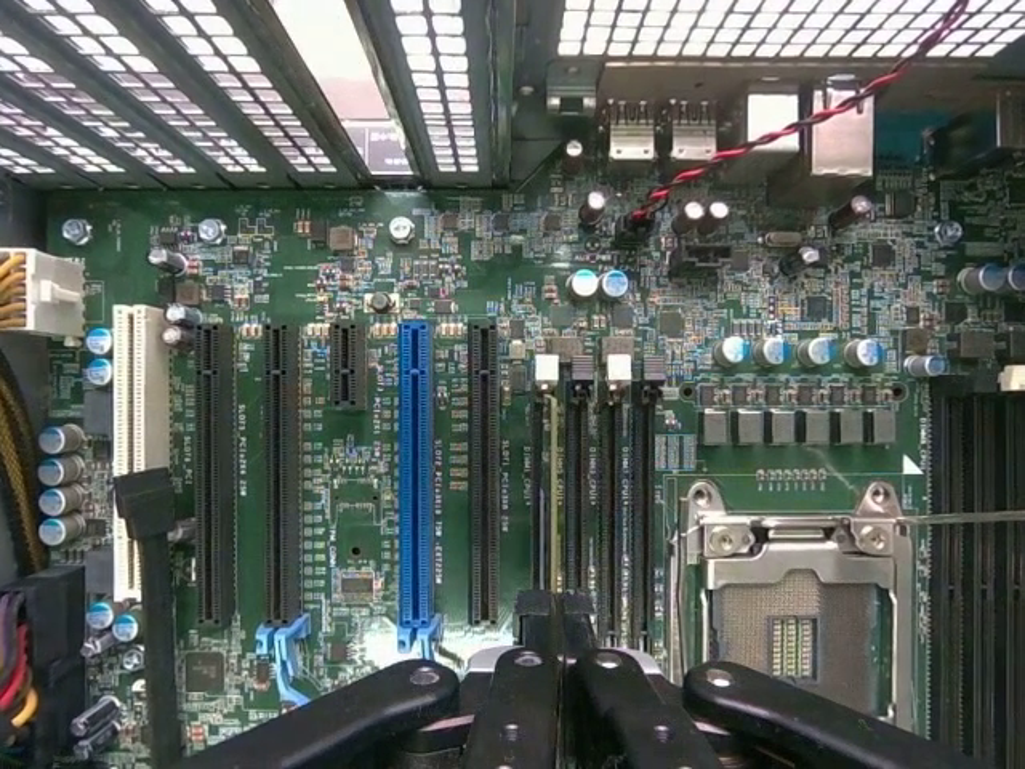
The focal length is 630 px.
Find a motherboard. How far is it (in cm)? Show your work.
Position in the image: (422, 407)
Opposite edges: (79, 480), (935, 443)
Span in pixels = √((935 − 79)² + (480 − 443)²) = 857 px
Real span ≈ 27.0 cm
Distance from the camera = focal length × real span ÷ span in pixels = 630 × 27.0 ÷ 857 = 19.8 cm
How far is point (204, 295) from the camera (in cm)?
19.6
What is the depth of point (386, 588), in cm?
19.6
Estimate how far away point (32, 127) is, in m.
0.152
